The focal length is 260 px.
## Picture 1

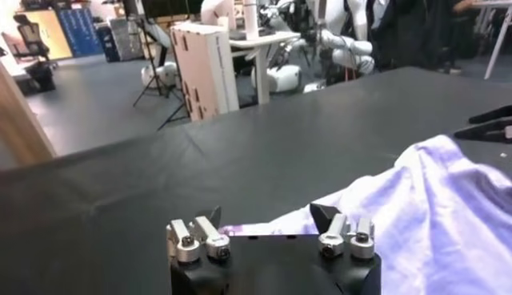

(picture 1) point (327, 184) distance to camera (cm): 30.9
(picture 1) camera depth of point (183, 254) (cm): 14.8
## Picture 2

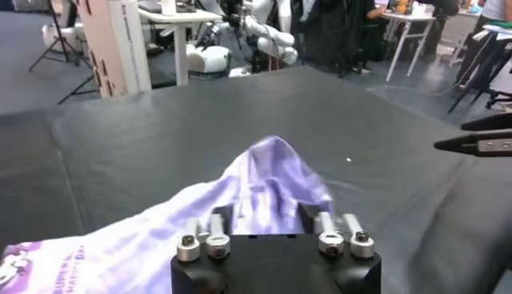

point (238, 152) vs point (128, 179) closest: point (128, 179)
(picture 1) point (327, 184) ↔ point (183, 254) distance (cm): 20.4
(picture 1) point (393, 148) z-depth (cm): 35.5
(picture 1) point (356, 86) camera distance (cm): 53.3
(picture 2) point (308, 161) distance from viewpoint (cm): 63.0
